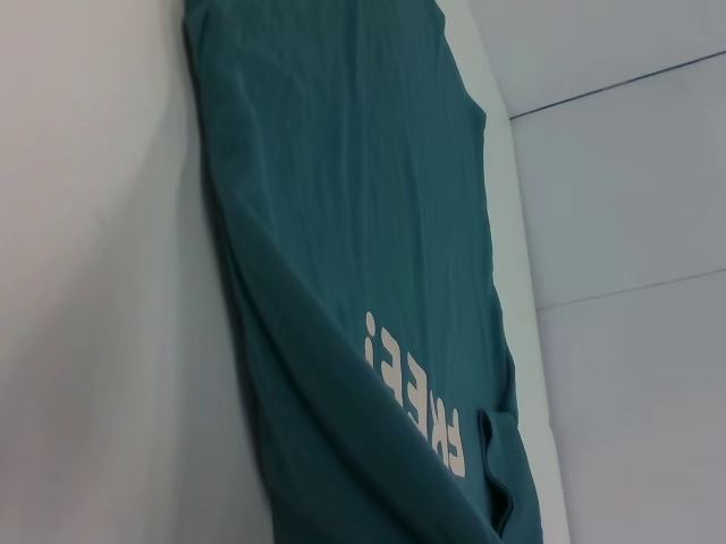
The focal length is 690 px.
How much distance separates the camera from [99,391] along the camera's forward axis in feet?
0.603

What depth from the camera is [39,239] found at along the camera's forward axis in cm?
17.5

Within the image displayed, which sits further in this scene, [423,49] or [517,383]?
[517,383]

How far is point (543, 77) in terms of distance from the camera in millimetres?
1163

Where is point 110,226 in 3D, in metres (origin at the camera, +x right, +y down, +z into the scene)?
(-0.070, -0.015, 0.199)

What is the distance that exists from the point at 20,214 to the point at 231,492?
0.113 m

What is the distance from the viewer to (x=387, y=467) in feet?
0.832

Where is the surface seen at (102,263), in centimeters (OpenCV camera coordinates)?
(-7.0, -0.4, 19.3)

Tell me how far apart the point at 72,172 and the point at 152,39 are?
72 millimetres

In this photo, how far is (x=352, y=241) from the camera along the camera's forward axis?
37.6 centimetres

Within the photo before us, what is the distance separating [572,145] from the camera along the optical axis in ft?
3.823

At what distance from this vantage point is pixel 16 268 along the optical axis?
0.547 ft

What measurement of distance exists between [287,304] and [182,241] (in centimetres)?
4.4

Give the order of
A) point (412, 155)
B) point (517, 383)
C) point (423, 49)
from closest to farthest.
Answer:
point (412, 155), point (423, 49), point (517, 383)

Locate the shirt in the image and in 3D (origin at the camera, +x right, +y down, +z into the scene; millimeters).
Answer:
(342, 227), at (-7, -26, 365)

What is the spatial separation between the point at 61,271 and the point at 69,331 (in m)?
0.016

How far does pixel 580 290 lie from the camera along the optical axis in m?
1.043

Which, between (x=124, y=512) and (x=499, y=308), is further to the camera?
(x=499, y=308)
